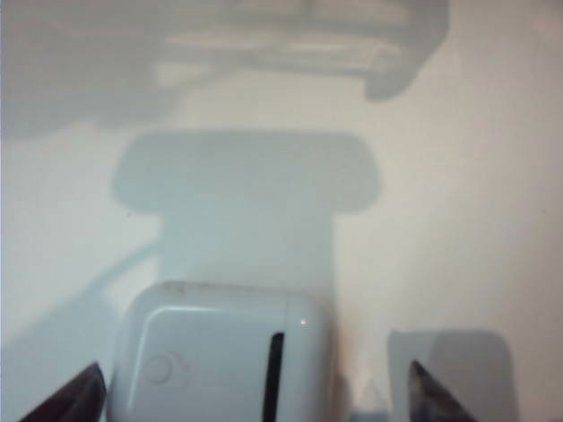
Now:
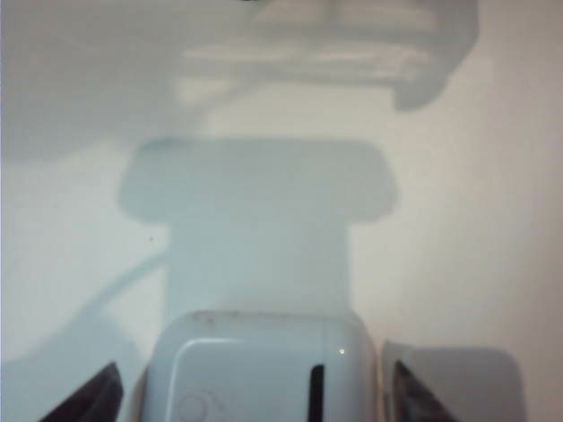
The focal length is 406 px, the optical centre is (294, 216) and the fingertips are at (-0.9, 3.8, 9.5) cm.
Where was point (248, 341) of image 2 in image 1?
[214, 309]
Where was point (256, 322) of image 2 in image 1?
[223, 293]
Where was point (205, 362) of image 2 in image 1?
[173, 327]
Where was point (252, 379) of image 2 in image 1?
[216, 344]
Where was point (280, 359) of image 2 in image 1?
[243, 327]
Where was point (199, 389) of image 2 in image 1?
[165, 351]
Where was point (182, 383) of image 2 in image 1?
[150, 346]
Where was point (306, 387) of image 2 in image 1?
[265, 352]
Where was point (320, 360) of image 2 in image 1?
[281, 328]
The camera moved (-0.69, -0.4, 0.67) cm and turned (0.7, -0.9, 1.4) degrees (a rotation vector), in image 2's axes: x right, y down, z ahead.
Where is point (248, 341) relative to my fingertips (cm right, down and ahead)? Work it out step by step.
Same point in image 1: (214, 309)
Lens distortion: small
Without the rotation = (214, 309) rotated by (-0.7, 0.9, -1.4) degrees = (223, 316)
Disparity in x = 223 - 248 = -25 px
Pixels from centre = 223 - 294 = -71 px
Depth = (focal length × move right - pixels from centre × move ahead) / disparity = (406 × (-0.69) - (-71) × 0.67) / (-25) = (-280.14 - (-47.57)) / (-25) = -232.57 / (-25) = 9.3 cm
Right of the camera = (x - centre x) × depth / focal length = (248 - 294) × 9.3 / 406 = -1.1 cm
Down from the camera = (y - centre y) × depth / focal length = (341 - 216) × 9.3 / 406 = 2.9 cm
Offset = (right, down, depth) - fingertips = (-1.1, 2.9, 9.3) - (-0.9, 3.8, 9.5) = (-0.2, -0.9, -0.2) cm
Between the fingers? yes
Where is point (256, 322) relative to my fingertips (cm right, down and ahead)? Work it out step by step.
Same point in image 1: (223, 293)
Lens distortion: small
Without the rotation = (223, 293) rotated by (-0.7, 0.9, -1.4) degrees = (231, 300)
Disparity in x = 231 - 256 = -25 px
Pixels from centre = 231 - 294 = -63 px
Depth = (focal length × move right - pixels from centre × move ahead) / disparity = (406 × (-0.69) - (-63) × 0.67) / (-25) = (-280.14 - (-42.21)) / (-25) = -237.93 / (-25) = 9.5 cm
Right of the camera = (x - centre x) × depth / focal length = (256 - 294) × 9.5 / 406 = -0.9 cm
Down from the camera = (y - centre y) × depth / focal length = (322 - 216) × 9.5 / 406 = 2.5 cm
Offset = (right, down, depth) - fingertips = (-0.9, 2.5, 9.5) - (-0.9, 3.8, 9.5) = (0.0, -1.3, 0.0) cm
Between the fingers? maybe
